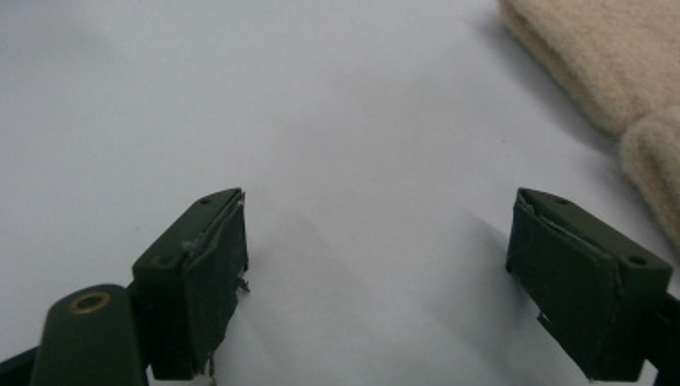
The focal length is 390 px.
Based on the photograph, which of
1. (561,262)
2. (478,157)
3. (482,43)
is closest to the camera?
(561,262)

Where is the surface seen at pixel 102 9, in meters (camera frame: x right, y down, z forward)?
(-0.100, -0.077, 0.163)

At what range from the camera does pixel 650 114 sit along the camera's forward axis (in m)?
0.110

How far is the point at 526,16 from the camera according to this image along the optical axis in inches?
5.27

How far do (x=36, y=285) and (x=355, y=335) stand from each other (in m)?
0.086

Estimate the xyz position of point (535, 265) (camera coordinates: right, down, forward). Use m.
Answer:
(0.041, 0.015, 0.079)

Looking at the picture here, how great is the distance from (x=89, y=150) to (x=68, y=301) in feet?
0.272

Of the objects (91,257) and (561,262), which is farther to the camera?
(91,257)

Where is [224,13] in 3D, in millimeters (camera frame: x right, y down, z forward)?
(-48, -74, 159)

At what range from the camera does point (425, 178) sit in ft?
0.389

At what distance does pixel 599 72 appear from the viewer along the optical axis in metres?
0.117

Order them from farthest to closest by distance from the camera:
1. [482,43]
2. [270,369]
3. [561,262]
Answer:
[482,43] > [270,369] > [561,262]

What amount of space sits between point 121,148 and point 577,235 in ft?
0.426

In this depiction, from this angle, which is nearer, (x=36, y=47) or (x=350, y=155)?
(x=350, y=155)

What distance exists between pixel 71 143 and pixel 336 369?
4.39 inches

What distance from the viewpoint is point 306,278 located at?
0.340 feet

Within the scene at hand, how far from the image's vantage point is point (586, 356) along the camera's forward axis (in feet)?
0.214

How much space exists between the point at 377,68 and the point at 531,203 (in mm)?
81

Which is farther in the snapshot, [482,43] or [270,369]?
[482,43]

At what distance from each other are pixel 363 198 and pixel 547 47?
85 mm

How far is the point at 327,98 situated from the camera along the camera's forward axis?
5.32 inches

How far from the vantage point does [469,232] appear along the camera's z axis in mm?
110

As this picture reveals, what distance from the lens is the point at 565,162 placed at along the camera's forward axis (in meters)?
0.121
